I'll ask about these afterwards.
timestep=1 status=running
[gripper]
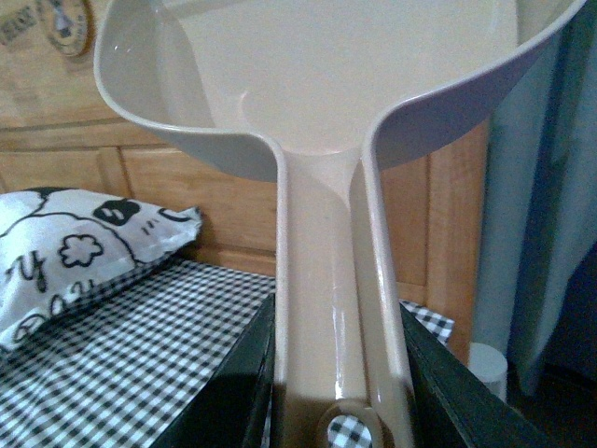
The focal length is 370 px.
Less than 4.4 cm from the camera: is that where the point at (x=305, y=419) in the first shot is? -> No
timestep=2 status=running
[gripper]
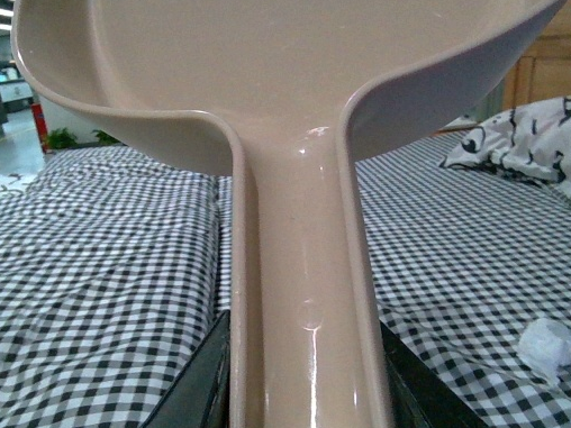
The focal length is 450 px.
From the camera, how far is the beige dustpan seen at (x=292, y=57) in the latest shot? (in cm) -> 18.1 cm
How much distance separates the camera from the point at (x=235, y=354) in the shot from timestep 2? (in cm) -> 7.8 cm
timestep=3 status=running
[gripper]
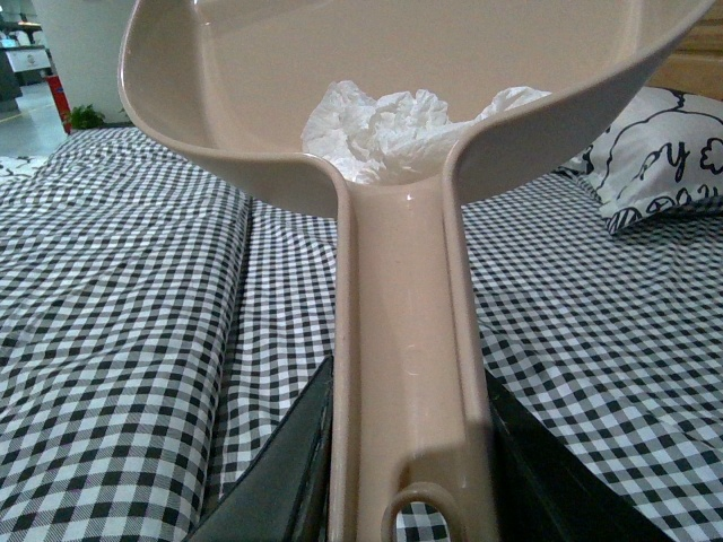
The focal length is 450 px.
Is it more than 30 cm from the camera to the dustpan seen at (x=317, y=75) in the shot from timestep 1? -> No
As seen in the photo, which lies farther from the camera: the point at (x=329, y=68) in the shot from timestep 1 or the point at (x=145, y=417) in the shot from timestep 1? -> The point at (x=145, y=417) in the shot from timestep 1
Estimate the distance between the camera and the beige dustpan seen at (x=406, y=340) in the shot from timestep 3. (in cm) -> 9.1 cm
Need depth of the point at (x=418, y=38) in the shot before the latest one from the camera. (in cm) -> 17.5 cm
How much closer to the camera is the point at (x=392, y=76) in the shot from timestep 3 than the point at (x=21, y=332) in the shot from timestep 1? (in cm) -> 27.8 cm
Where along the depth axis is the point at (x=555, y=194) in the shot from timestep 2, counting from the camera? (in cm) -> 99.8 cm
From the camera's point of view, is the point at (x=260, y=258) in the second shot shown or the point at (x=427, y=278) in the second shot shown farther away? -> The point at (x=427, y=278) in the second shot shown
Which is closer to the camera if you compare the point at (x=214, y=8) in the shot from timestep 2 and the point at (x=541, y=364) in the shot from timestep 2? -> The point at (x=214, y=8) in the shot from timestep 2
